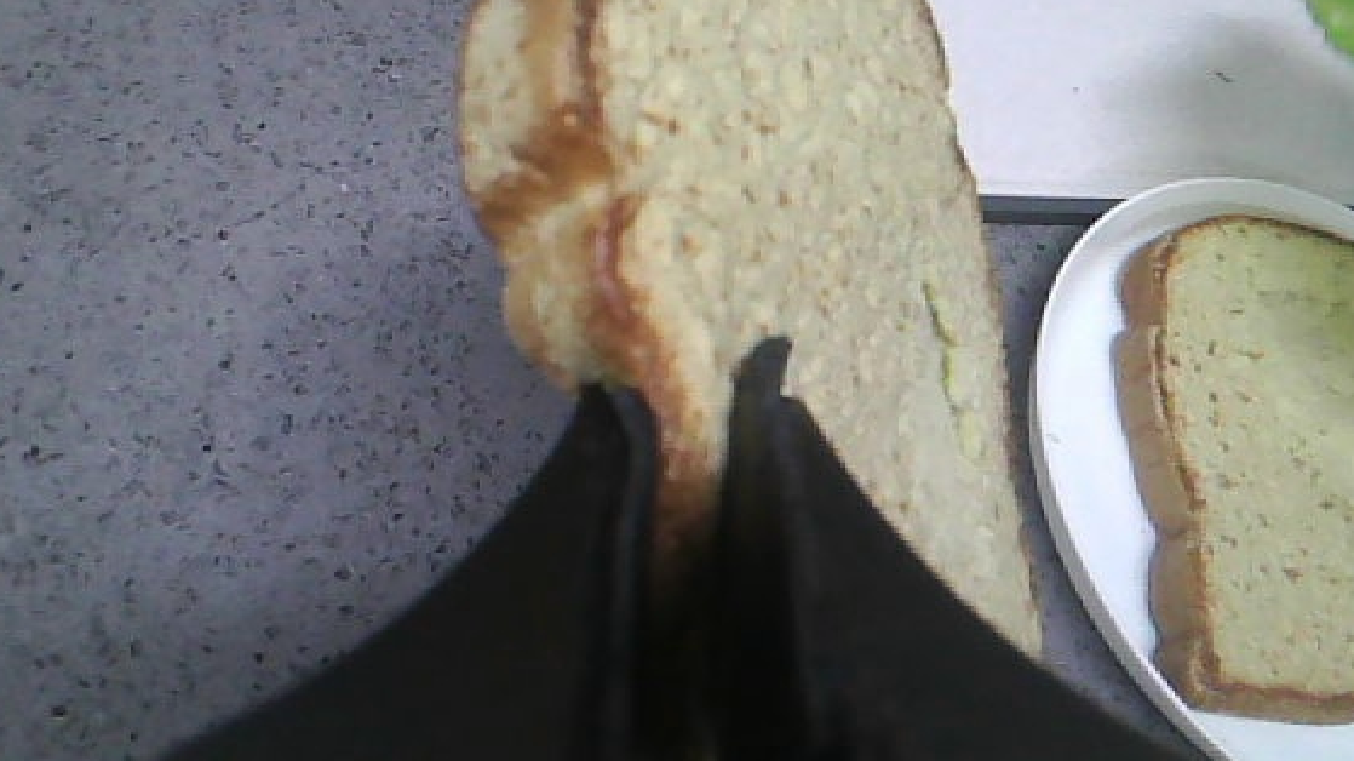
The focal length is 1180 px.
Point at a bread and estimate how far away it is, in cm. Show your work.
Position in the image: (1297, 401)
Edge pixels: (1297, 226), (1297, 721)
Size in pixels = 721 - 226 = 495 px
Real size: about 14.4 cm
Depth = focal length * real size / size in pixels = 1180 * 14.4 / 495 = 34.3 cm
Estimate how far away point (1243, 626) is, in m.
0.289
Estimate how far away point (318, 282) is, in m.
0.288
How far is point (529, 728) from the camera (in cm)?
6.2
